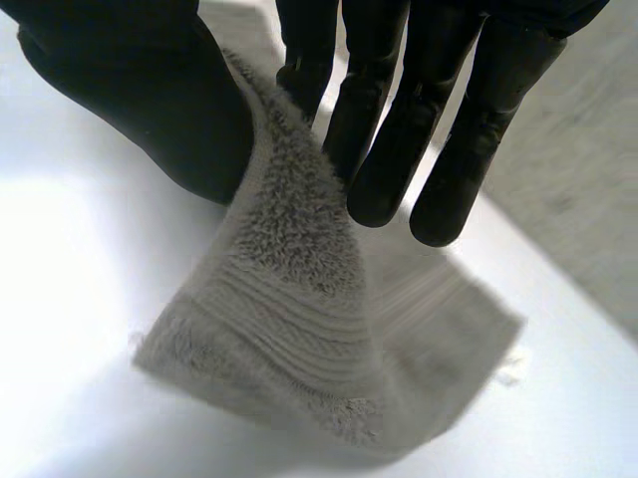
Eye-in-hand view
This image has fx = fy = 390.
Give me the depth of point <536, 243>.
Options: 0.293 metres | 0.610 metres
0.610 metres
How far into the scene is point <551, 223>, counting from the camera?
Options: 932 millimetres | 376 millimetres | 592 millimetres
592 millimetres
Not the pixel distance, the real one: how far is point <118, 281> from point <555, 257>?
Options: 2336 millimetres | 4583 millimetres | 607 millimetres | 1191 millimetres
607 millimetres
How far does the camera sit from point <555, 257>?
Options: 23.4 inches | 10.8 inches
23.4 inches
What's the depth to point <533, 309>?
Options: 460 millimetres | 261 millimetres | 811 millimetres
460 millimetres
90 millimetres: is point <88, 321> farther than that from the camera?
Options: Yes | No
Yes
